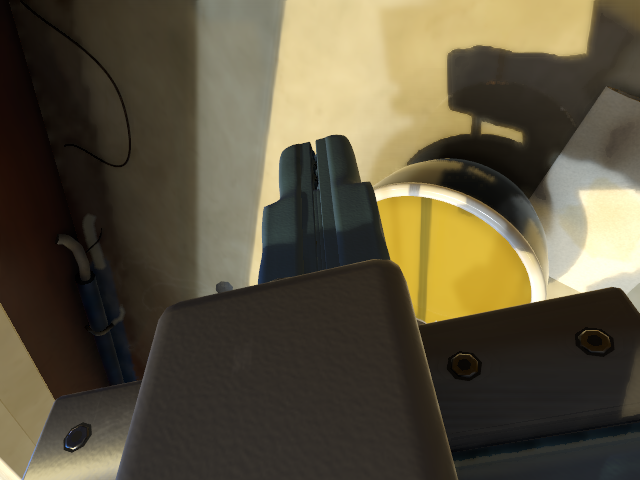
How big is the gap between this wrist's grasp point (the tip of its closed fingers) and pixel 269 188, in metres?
0.190

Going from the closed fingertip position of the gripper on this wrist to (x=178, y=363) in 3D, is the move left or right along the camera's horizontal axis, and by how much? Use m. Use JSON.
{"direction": "left", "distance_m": 0.017}

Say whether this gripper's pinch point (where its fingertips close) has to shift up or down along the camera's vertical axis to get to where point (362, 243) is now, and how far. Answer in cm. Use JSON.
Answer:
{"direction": "down", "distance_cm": 2.2}

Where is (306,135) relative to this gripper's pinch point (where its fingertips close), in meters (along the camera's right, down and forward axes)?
(-0.010, -0.044, 0.138)

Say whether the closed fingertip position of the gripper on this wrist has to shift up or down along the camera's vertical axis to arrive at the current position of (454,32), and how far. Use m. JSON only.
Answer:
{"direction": "up", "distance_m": 0.073}

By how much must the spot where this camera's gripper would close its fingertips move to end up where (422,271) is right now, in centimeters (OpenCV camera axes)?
(5.1, 3.8, 8.5)

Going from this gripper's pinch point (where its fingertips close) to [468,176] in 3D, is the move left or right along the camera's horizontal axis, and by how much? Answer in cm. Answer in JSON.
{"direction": "right", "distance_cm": 6.3}

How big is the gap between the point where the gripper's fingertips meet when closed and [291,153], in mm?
17

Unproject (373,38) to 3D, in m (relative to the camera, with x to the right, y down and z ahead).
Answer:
(0.027, -0.101, 0.236)

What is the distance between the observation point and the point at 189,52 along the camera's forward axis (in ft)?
0.997

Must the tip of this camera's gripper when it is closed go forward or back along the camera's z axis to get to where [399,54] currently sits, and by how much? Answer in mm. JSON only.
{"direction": "forward", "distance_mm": 77}

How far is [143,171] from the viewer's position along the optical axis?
41.4 cm

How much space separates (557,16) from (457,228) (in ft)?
0.310

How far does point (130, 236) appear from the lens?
0.501m

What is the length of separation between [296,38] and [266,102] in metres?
0.049

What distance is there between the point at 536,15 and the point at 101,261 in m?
0.541

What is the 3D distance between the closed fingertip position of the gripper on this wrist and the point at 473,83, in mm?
111

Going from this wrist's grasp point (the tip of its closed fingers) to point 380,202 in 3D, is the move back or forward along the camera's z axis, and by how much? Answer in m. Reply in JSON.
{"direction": "forward", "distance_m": 0.072}

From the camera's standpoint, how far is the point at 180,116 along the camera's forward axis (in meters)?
0.345

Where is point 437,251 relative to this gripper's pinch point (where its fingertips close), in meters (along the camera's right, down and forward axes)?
(0.056, 0.027, 0.072)
